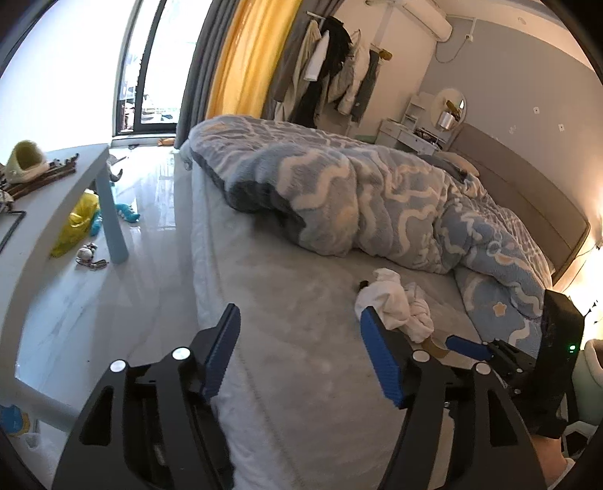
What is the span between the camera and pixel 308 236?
0.328 m

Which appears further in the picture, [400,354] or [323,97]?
[323,97]

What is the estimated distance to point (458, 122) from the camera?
160.6cm

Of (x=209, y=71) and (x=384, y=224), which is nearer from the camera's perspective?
(x=384, y=224)

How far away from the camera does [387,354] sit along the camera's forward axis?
0.086 meters

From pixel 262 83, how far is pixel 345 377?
1.885 m

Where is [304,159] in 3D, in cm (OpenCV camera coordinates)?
(0.7, -12.1, 29.3)

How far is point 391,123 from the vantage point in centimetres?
207.1

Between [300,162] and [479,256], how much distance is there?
1.420ft

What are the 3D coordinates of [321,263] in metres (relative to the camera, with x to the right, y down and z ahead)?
(0.035, 0.021, 0.369)

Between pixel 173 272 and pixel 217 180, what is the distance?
0.504m

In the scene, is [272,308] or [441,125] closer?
[272,308]

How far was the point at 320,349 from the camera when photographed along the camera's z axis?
24.2cm

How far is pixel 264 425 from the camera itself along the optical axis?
17.4 centimetres

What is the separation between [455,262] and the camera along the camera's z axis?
469 mm

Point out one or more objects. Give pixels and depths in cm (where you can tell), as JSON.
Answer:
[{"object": "tall glazed door", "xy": [151, 75]}, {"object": "yellow bag", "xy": [77, 222]}, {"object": "glossy floor", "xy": [151, 211], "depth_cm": 97.3}, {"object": "bed", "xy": [302, 302], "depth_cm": 28.8}, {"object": "round mirror", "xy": [450, 107]}, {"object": "pale blue table", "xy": [57, 211]}]

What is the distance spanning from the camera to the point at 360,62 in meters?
1.387

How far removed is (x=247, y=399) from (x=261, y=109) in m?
1.893
